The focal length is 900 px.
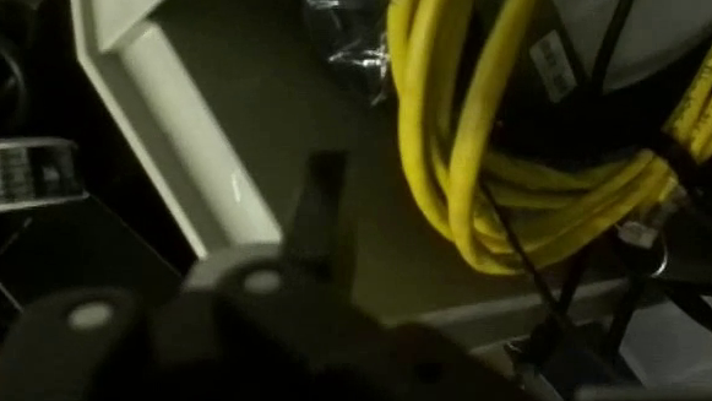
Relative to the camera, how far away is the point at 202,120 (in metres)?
0.23

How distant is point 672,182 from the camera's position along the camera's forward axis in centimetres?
32.4

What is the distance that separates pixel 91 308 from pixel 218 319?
1.5 cm

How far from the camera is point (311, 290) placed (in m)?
0.11

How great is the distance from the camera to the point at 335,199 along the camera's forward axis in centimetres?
13.7

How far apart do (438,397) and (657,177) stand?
0.853ft

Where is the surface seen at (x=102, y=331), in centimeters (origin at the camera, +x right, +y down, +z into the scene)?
(-2.8, 1.4, 10.5)

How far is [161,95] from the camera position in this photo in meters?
0.23

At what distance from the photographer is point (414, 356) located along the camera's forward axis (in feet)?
0.30

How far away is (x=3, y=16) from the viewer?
0.34 meters

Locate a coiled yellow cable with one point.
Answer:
(425, 26)

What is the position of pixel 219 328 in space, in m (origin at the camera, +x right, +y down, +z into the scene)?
(-0.016, 0.015, 0.113)

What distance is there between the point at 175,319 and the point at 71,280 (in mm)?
276

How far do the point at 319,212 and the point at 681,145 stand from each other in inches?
8.94

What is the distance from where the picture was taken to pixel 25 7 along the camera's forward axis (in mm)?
352
